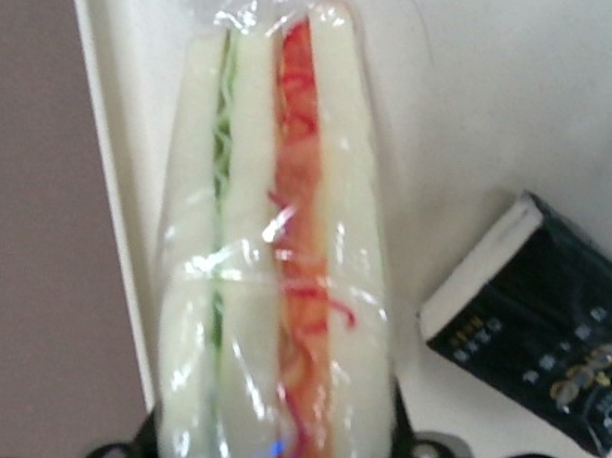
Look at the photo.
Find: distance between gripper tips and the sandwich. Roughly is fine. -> Approximately 5 cm.
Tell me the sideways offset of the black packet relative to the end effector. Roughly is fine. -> Around 8 cm to the right.
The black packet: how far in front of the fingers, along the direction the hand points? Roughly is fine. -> Something like 1 cm.
